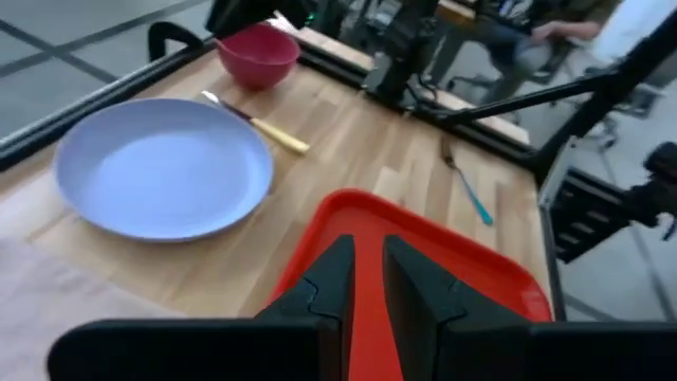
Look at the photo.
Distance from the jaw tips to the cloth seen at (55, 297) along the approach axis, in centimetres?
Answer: 17.4 cm
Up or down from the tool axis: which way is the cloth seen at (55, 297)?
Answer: down
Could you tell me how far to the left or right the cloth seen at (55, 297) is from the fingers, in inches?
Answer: 11.2 in to the left
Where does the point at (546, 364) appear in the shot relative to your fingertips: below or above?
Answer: below
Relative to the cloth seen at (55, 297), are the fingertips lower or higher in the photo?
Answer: higher
